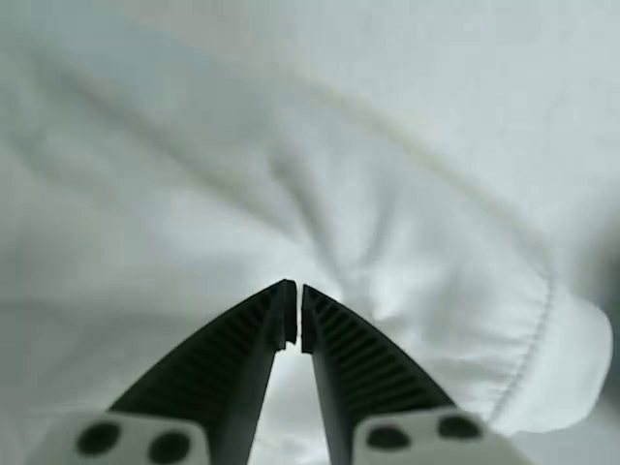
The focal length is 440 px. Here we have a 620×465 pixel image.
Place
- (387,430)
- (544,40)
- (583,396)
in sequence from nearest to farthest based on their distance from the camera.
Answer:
(387,430) → (544,40) → (583,396)

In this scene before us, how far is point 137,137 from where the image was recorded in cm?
14.8

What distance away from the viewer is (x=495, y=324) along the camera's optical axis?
16.2 cm

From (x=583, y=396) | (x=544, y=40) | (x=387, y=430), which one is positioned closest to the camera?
(x=387, y=430)

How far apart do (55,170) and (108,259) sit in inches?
1.36

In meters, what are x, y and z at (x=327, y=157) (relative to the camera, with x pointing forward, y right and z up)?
(0.148, 0.002, 0.026)

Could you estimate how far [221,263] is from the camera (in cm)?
16.0

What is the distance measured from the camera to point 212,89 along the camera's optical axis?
143mm

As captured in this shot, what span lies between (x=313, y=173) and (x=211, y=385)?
8.0 cm

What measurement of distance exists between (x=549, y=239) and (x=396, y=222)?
55 mm

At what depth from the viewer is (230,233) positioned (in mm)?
156

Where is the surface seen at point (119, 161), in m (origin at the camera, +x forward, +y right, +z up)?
(0.150, -0.069, 0.024)

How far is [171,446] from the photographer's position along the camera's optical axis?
7.2cm

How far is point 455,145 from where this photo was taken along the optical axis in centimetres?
14.7

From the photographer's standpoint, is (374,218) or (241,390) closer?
(241,390)

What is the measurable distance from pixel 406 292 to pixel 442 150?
0.167 feet

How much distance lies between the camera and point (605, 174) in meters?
0.150

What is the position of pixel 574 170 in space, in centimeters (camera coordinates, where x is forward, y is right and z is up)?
(15.0, 8.7, 2.1)

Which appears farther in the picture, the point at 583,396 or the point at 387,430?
the point at 583,396

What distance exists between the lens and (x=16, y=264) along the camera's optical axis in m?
0.155

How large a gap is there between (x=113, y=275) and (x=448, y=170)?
0.125m

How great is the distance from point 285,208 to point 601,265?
116mm
